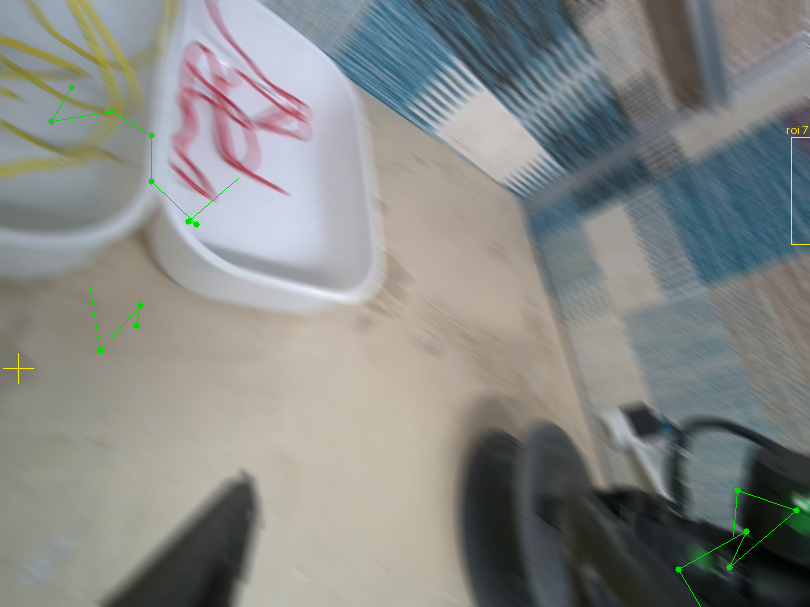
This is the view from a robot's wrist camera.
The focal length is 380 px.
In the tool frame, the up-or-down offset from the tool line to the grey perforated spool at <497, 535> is 11.9 inches down.
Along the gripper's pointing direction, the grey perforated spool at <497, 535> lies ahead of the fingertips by 7.1 inches.
